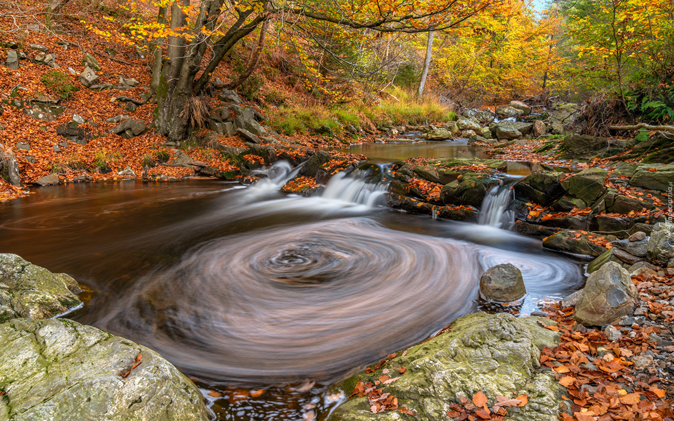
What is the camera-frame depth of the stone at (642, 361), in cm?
253.1
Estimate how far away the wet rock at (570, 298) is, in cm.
406.2
